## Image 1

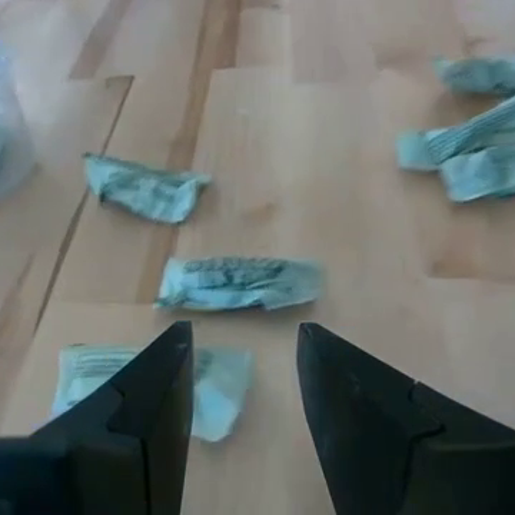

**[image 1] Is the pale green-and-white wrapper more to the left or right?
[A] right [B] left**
[B]

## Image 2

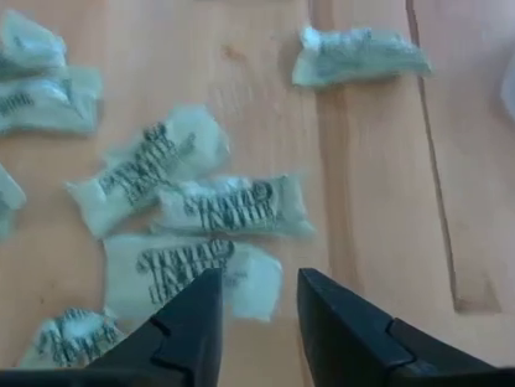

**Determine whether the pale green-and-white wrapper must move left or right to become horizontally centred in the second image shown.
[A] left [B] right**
[B]

